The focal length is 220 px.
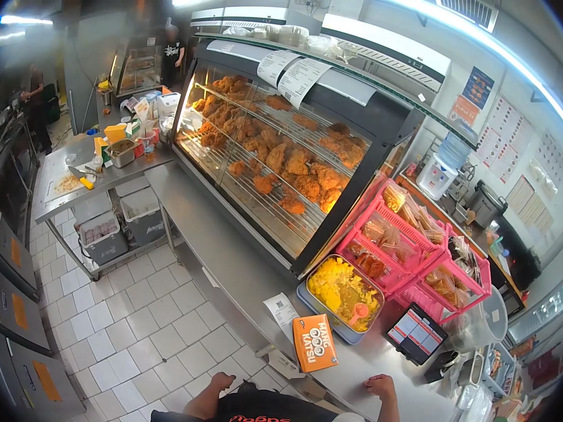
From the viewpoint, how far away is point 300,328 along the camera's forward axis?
22.41 inches

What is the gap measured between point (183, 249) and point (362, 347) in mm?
1363

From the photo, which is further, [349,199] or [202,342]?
[202,342]

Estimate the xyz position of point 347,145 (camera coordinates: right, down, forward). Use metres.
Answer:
(0.200, -0.195, 0.611)

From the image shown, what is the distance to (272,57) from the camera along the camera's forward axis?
0.495 metres

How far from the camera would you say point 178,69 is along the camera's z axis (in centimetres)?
348.2

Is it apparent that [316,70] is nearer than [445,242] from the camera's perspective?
Yes

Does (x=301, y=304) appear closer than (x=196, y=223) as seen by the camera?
Yes

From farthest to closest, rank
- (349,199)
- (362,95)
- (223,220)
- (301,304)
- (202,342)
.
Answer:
(202,342) > (223,220) > (301,304) > (349,199) > (362,95)

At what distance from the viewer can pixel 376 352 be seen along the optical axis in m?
0.606

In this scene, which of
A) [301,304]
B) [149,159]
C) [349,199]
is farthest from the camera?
[149,159]

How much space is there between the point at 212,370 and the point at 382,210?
135.5 centimetres

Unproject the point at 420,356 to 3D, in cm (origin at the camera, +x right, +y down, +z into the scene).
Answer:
(53.5, 56.1, 56.3)

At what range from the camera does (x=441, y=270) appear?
2.040ft

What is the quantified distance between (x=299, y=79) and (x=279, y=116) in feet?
0.943

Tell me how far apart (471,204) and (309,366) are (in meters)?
2.453

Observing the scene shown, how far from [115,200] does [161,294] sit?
1017mm

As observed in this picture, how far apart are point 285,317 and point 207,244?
1.494 feet

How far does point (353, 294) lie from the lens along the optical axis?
748mm

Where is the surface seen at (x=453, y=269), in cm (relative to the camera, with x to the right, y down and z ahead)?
(56.2, 19.4, 52.5)

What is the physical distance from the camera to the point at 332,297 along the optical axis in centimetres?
65.5

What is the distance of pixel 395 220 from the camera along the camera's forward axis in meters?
0.612

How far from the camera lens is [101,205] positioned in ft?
3.849
